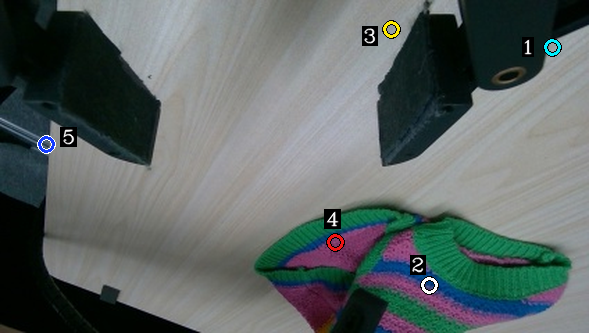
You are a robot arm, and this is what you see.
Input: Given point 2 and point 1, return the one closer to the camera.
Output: Point 1 is closest.
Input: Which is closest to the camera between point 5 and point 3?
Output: Pretty sure it's point 3.
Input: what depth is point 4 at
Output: About 23.7 cm from the camera.
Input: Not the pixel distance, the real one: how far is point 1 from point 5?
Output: My estimate is 146.8 cm.
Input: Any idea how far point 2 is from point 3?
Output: It's about 17.5 cm.
